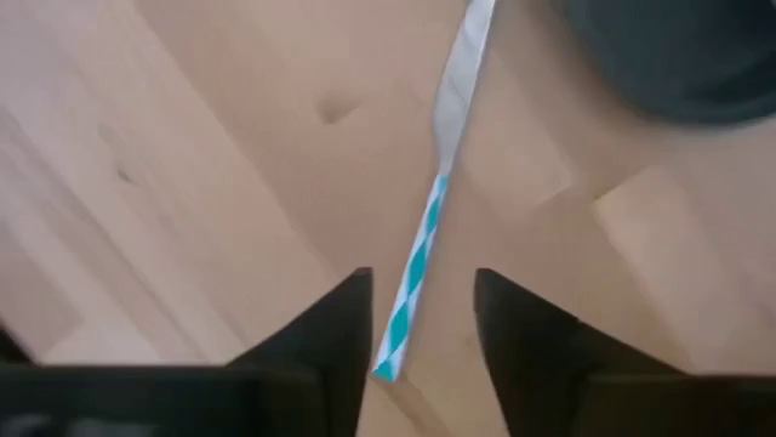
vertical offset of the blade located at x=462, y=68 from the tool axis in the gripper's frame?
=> Up 2.2in
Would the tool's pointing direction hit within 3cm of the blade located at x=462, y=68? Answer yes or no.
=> No
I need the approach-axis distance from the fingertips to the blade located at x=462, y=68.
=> 4.8in
